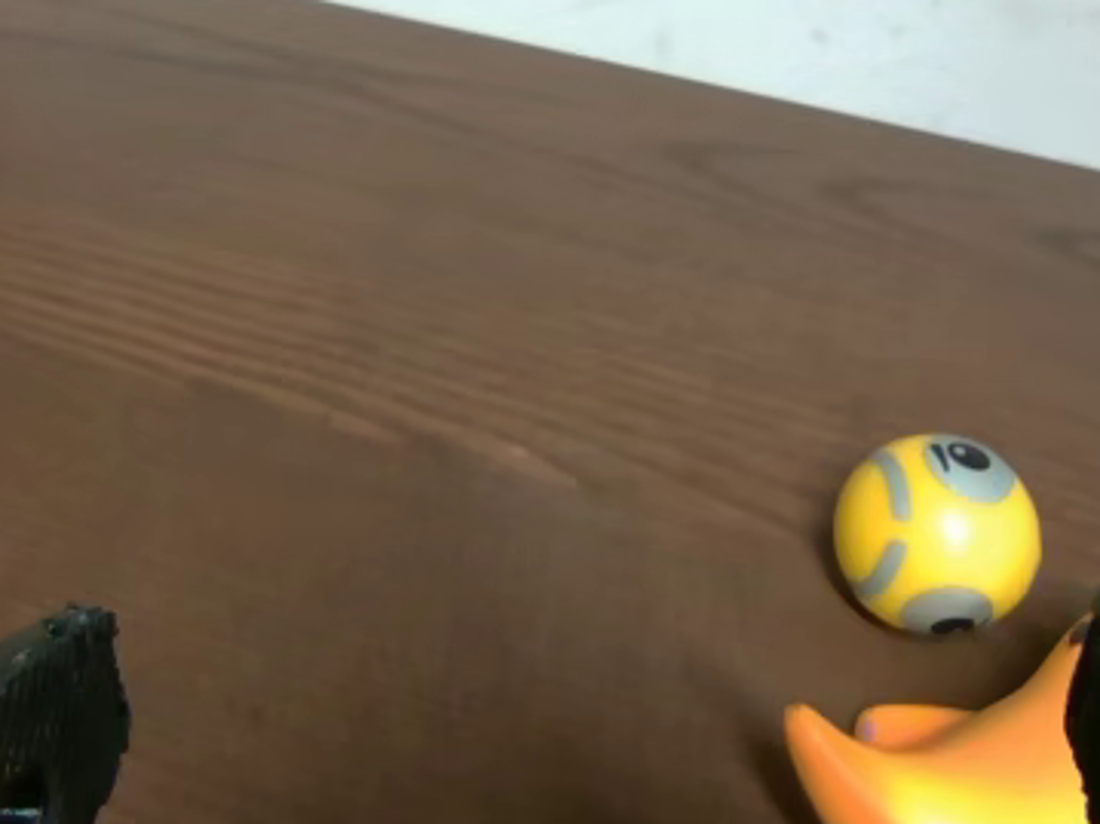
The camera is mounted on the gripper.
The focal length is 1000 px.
[request] When handing tools across in bottom-to-top image order, which of the yellow ball or the orange-yellow toy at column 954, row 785 passes over last?
[reply] the yellow ball
[request] Suppose you tipped the photo onto its side so its top edge faced right. Which of the yellow ball or the orange-yellow toy would sit nearer the right edge?
[reply] the yellow ball
[request] Which thirds line would the yellow ball have to cross the centre of the frame to reach: right or left?
[reply] left
[request] Would turning the camera right reduce the error in centring the yellow ball?
[reply] yes
